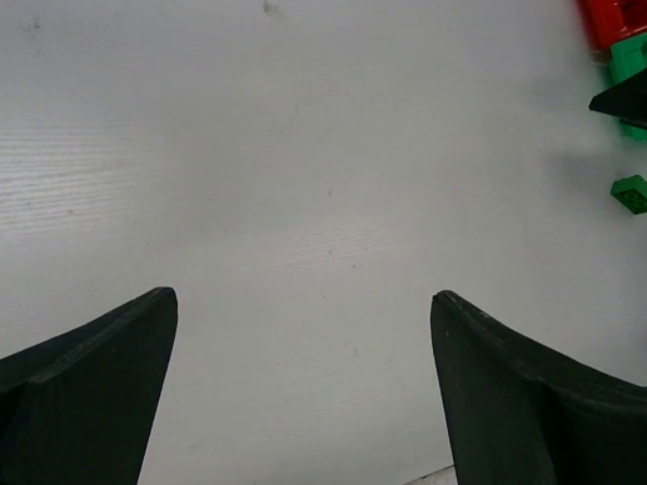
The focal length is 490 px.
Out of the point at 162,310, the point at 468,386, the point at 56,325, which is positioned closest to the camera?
the point at 468,386

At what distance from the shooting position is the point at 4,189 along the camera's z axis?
336 millimetres

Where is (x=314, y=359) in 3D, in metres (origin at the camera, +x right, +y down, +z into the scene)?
(-0.007, 0.097, 0.405)

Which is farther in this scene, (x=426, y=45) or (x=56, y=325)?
(x=426, y=45)

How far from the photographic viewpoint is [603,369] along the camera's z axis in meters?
0.533

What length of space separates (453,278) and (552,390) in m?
0.409

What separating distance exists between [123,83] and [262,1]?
15.1 centimetres

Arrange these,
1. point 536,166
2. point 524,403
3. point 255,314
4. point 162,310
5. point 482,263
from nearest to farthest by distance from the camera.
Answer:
point 524,403, point 162,310, point 255,314, point 482,263, point 536,166

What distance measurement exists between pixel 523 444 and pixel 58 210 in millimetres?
352

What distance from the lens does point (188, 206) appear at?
0.384 m

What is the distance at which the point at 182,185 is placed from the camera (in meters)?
0.385

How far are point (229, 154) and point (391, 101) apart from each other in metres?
0.174

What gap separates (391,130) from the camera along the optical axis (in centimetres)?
47.3

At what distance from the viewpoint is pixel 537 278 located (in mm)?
516

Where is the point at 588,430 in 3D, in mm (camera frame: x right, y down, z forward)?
(34, 24, 63)

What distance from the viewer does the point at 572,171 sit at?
564 mm

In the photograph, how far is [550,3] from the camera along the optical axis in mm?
596

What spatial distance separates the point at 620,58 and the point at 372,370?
475 mm

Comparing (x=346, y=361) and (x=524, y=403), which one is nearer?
(x=524, y=403)

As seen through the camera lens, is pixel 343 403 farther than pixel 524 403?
Yes

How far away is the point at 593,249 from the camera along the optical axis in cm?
55.7

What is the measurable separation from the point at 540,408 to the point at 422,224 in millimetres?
400

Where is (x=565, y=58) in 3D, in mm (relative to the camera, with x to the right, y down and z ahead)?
(293, -224, 591)
